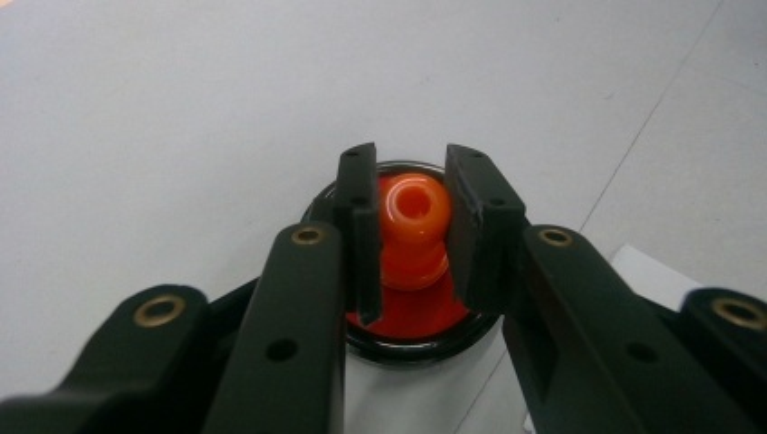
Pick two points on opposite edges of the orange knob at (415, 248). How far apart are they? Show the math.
Actual size ≈ 3.1 cm
Opposite edges: (415, 174), (415, 290)
Apparent size = 290 − 174 = 116 px
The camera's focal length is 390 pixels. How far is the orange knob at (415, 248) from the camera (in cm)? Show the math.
Distance from the camera = focal length × actual size / apparent size = 390 × 3.1 / 116 = 10.4 cm
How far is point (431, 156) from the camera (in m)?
0.155
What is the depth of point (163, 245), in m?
0.137
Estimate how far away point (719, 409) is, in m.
0.042
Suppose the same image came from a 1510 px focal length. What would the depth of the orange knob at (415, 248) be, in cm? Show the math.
Distance from the camera = focal length × actual size / apparent size = 1510 × 3.1 / 116 = 40.4 cm
